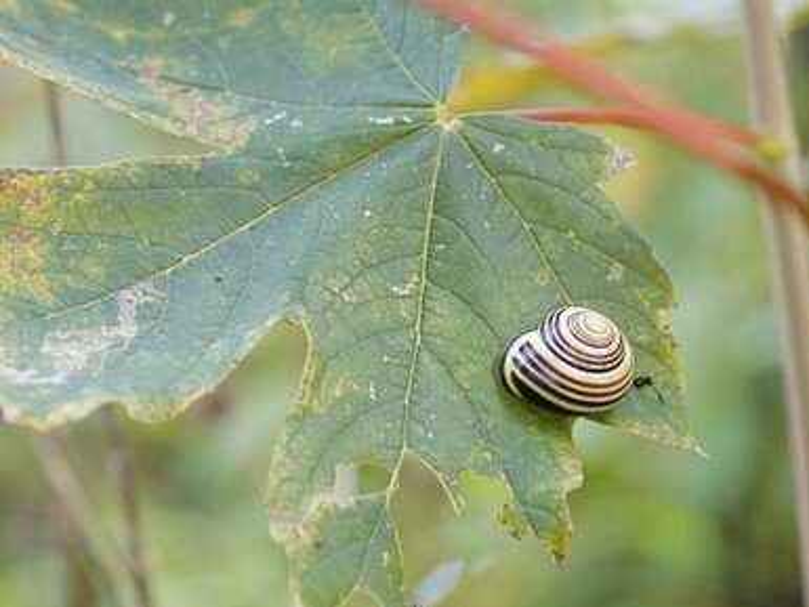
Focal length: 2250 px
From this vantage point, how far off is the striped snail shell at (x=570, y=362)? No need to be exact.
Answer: 33 cm
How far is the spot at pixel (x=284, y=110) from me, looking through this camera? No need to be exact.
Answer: 36 cm
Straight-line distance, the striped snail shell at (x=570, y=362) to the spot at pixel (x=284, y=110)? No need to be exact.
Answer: 7 cm
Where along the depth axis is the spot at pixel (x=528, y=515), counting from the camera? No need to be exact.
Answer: 33 cm
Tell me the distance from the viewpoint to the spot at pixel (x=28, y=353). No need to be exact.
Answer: 32 cm
